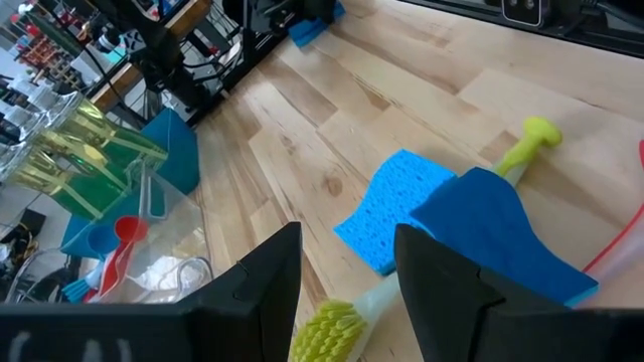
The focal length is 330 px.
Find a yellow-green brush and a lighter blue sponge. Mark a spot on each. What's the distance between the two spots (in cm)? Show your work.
Yellow-green brush: at (332, 338), depth ≈ 21.4 cm
Lighter blue sponge: at (408, 177), depth ≈ 29.3 cm
Difference across the image ≈ 12.8 cm
Depth difference = 29.3 - 21.4 = 7.9 cm
Total distance = sqrt(difference across the image^2 + depth difference^2) = sqrt(12.8^2 + 7.9^2) = 15.0 cm
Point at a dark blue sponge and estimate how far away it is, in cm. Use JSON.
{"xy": [473, 214], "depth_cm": 22.3}
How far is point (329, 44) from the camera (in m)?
0.545
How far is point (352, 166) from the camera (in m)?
0.364
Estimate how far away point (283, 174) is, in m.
0.425
